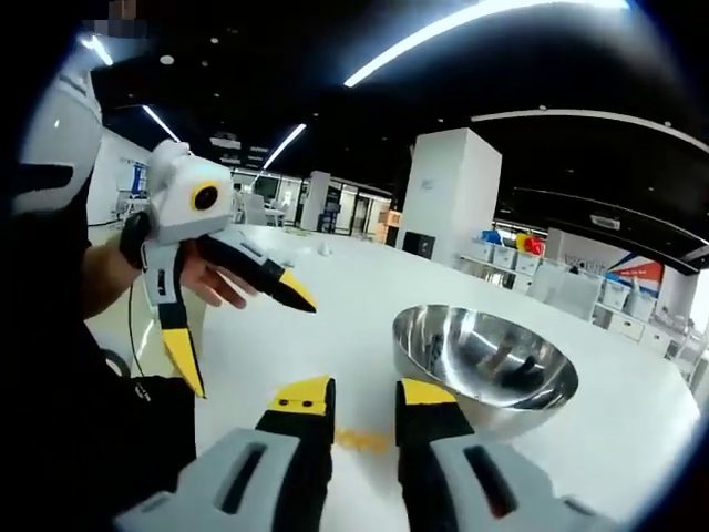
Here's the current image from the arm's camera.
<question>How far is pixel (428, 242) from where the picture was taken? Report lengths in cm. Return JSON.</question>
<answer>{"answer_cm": 289}</answer>
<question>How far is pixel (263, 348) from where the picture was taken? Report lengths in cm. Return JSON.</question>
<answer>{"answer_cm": 27}</answer>
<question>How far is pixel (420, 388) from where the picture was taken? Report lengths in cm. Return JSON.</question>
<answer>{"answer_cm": 9}</answer>
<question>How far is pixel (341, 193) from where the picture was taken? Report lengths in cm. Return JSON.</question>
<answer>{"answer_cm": 587}</answer>
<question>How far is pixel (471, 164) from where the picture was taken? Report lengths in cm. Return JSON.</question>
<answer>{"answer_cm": 273}</answer>
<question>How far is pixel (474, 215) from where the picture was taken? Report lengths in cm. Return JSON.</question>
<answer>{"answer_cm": 294}</answer>
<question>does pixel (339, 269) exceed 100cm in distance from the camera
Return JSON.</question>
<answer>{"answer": false}</answer>
